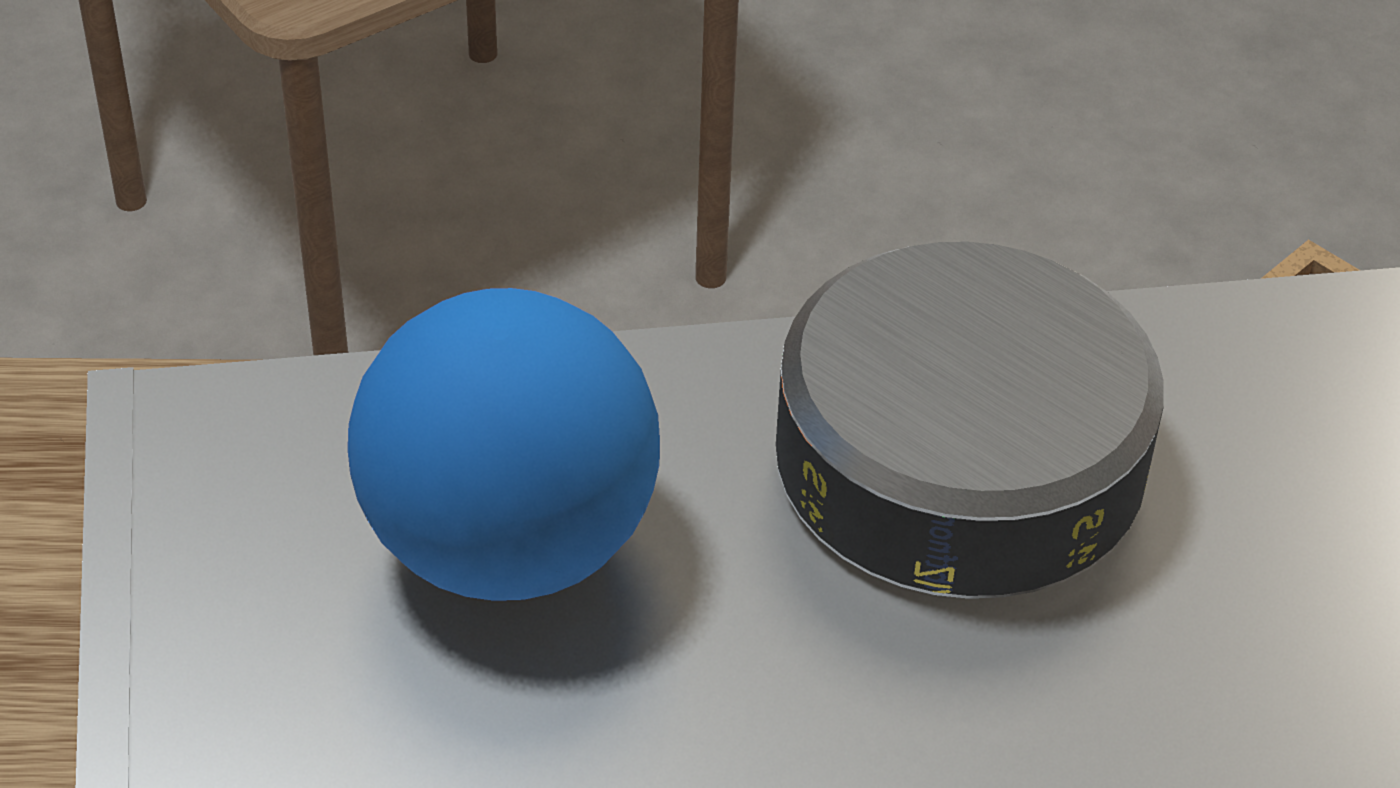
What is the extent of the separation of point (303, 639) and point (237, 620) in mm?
16

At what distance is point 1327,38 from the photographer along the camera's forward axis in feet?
8.531

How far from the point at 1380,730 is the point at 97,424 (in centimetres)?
29.5

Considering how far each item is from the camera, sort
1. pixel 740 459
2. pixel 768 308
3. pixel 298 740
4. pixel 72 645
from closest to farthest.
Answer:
pixel 298 740 → pixel 740 459 → pixel 72 645 → pixel 768 308

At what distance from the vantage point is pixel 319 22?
1848 mm

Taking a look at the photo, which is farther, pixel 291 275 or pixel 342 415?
pixel 291 275

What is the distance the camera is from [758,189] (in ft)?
7.955

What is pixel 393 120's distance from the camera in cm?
247.9

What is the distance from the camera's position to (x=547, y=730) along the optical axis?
54.9 cm

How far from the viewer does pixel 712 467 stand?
23.68 inches

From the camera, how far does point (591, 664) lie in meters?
0.561

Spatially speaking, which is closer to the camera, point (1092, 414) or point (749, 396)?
point (1092, 414)

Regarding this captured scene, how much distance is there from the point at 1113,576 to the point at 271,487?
0.626 ft

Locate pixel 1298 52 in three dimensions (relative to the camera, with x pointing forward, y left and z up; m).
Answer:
(2.584, -0.591, 0.338)

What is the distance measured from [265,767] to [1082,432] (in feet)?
0.614

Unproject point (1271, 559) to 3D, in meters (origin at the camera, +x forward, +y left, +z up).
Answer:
(0.587, -0.128, -0.037)

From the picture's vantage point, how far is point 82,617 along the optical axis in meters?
0.566
